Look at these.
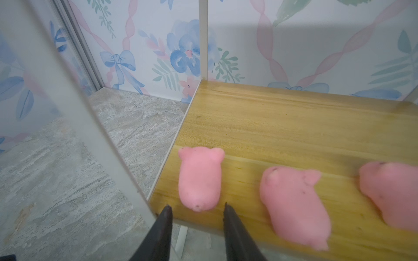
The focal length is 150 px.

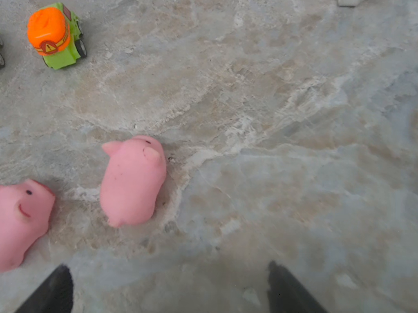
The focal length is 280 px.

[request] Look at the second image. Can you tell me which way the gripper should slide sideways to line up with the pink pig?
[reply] left
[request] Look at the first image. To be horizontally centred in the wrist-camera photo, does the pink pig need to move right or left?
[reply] left
